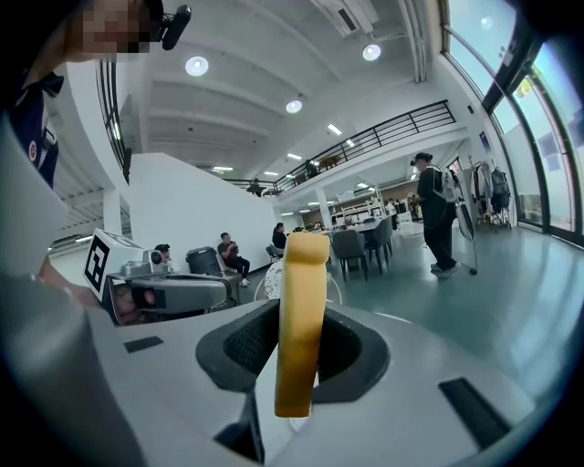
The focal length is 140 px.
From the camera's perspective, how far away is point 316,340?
2.75 inches

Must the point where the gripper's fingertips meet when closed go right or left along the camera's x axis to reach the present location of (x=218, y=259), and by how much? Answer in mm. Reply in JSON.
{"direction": "left", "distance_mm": 1652}

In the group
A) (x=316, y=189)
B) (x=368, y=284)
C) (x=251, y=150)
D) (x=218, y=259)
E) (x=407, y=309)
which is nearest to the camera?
(x=407, y=309)

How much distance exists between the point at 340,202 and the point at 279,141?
386.1cm

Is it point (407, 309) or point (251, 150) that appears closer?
point (407, 309)

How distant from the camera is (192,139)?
12.928ft

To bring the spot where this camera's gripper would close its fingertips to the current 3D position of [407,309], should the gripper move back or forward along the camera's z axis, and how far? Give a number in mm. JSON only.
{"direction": "forward", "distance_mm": 869}

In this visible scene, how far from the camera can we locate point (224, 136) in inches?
179.21

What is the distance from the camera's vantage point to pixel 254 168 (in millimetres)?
6575

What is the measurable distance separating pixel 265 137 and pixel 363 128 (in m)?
4.089

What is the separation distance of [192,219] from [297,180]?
13.883 ft

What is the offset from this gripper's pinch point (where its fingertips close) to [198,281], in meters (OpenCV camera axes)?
(-0.091, -0.002, 0.014)

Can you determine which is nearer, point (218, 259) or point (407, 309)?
point (407, 309)

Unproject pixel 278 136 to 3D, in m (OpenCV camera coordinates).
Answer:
(-0.658, -4.212, 5.316)

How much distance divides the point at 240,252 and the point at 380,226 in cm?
305.5

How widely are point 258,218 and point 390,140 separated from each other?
465.3 cm

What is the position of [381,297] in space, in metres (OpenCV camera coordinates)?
(0.986, 0.736, 1.302)

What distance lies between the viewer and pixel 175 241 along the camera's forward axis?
7.245ft

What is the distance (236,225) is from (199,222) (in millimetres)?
956

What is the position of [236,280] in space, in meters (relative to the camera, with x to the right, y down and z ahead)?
(-0.583, 0.496, 1.309)

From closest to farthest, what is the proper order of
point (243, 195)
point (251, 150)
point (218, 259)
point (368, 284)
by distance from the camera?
point (368, 284)
point (218, 259)
point (243, 195)
point (251, 150)

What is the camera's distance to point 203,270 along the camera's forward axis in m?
2.101

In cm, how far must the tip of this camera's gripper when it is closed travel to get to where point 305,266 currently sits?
4.7

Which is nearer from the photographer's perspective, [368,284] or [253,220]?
[368,284]

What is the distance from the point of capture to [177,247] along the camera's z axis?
220.2 cm

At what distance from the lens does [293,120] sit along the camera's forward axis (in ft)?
15.573

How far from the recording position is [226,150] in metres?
5.340
